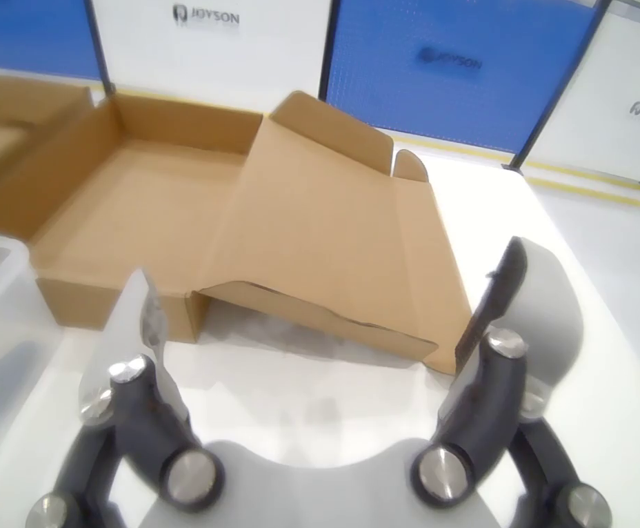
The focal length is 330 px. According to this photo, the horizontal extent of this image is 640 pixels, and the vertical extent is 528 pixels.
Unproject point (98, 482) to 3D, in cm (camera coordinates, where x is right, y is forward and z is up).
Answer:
(-5.1, 7.5, -5.0)

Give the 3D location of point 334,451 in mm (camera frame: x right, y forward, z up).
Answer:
(10, 247, -138)

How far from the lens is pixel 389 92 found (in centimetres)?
217.7

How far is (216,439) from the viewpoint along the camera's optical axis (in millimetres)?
242

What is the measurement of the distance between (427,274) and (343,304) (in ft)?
0.43

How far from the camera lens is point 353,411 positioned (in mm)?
269

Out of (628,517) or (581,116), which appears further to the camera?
(581,116)

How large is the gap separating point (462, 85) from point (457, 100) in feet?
0.34

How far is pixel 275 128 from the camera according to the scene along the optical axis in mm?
443

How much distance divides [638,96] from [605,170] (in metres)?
0.62

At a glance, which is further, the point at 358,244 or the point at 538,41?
the point at 538,41

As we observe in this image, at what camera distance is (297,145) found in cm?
44.1

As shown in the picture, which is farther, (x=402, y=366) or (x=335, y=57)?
(x=335, y=57)

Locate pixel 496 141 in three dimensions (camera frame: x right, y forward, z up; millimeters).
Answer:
(1317, 2404, 920)

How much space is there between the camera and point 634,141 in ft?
7.72

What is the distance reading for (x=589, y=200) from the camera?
2411 millimetres

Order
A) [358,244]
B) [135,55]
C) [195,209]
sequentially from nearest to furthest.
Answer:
[358,244]
[195,209]
[135,55]

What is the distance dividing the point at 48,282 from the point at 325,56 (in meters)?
2.23

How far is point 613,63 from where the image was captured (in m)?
1.97

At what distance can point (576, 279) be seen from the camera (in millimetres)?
417

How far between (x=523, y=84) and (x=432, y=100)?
1.992 ft

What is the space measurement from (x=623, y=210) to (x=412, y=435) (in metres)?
3.18

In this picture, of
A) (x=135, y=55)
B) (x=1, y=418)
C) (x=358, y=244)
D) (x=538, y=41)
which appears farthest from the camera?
(x=135, y=55)
